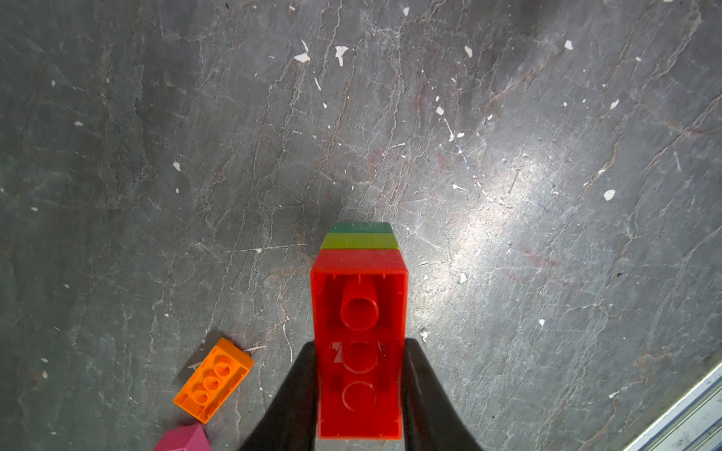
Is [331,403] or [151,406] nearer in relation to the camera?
[331,403]

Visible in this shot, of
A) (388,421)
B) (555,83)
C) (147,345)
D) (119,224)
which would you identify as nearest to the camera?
(388,421)

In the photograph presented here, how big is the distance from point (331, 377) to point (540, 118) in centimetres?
18.3

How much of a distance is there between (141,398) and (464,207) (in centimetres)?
30.5

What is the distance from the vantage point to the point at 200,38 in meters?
0.157

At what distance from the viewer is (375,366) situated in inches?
3.11

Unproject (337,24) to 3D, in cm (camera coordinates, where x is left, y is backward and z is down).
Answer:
(1.4, -15.3, -10.9)

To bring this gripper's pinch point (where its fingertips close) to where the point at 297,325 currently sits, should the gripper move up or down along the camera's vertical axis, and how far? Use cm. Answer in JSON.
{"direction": "down", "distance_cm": 3.0}

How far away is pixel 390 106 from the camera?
0.162 meters

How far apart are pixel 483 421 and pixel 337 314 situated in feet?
0.713

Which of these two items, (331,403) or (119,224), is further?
(119,224)

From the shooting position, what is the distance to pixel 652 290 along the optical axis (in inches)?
7.23

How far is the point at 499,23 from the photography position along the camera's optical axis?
15.1 cm

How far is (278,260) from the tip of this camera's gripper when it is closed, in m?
0.111

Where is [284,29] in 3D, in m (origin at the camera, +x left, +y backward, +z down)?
(0.046, -0.155, -0.107)

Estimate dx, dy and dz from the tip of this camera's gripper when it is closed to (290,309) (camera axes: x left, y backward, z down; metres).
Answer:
(0.054, -0.099, 0.017)

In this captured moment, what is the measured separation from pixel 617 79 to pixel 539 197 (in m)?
0.079

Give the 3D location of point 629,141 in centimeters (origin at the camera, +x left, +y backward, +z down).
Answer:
(-17.5, -16.3, -4.5)

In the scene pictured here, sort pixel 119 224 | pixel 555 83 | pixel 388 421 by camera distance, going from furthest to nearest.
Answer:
1. pixel 119 224
2. pixel 555 83
3. pixel 388 421

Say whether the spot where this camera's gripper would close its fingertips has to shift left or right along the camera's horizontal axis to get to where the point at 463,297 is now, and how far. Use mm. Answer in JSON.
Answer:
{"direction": "right", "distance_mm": 77}

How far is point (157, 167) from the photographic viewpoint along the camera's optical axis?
17.4cm

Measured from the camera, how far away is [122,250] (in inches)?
7.38

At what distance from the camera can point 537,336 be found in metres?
0.194

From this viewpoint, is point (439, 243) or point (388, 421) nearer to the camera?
point (388, 421)

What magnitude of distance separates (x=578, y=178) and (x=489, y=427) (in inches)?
7.84

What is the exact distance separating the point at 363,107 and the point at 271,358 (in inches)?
7.63

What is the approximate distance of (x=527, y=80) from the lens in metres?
0.157
